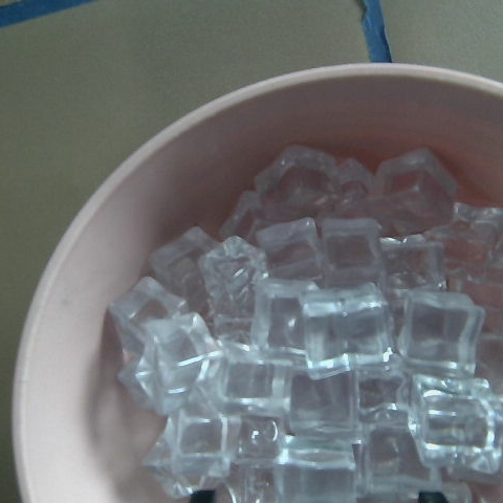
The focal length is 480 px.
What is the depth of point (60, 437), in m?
0.15
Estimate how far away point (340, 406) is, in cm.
16.8
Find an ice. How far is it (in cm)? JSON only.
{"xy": [439, 332], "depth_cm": 16.1}
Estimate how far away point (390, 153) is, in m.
0.18
